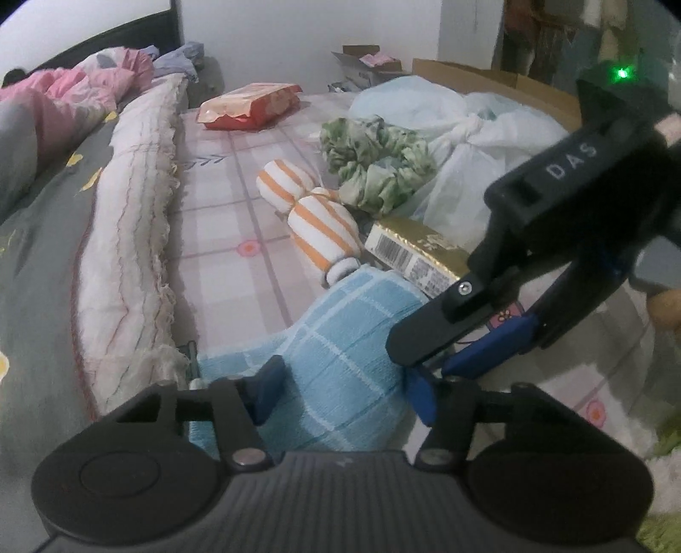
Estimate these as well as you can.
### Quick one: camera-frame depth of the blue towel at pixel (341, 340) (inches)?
~5.6 in

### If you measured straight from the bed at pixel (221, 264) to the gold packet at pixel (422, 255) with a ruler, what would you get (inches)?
~5.7 in

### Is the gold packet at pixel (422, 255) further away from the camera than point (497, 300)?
yes

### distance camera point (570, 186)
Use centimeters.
~7.2 cm

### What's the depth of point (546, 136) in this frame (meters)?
~0.202 m

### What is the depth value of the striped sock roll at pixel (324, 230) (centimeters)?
~20.1 cm

